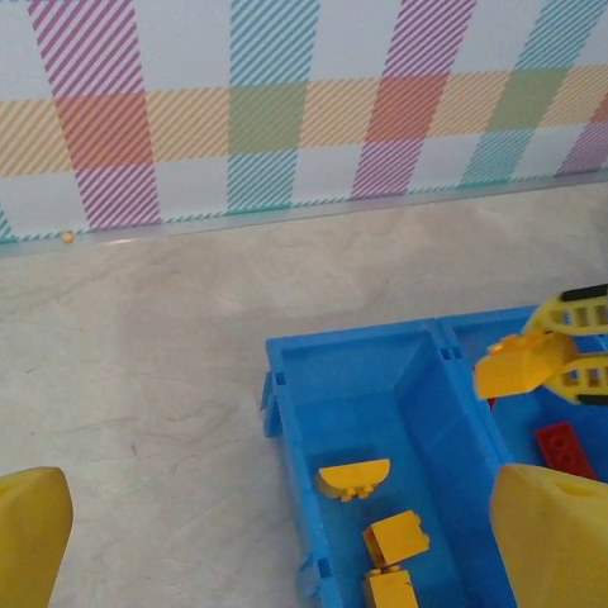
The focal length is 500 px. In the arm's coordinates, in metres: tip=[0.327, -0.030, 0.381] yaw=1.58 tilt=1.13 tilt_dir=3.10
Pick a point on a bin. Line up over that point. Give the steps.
Bin: at (295, 367)
Spot straight below the gripper: below the image
Offset right in the image ≈ 0.043 m
Offset up in the image ≈ 0.196 m
Image right, in the arm's axes = (cos(yaw), sin(yaw)) = (cos(1.58), sin(1.58)) = (-0.009, 1.000)
Image up, in the arm's axes = (-sin(yaw), cos(yaw)) = (-1.000, -0.009)
Move = offset right * image right + offset up * image up = 0.043 * (-0.009, 1.000) + 0.196 * (-1.000, -0.009) = (-0.196, 0.041) m
New position = tip + move = (0.327, -0.030) + (-0.196, 0.041) = (0.131, 0.011) m
Length of the move = sqrt((-0.196)^2 + 0.041^2) = 0.200 m
Lined up before moving (within 0.02 m)? 0.200 >= 0.02, so no
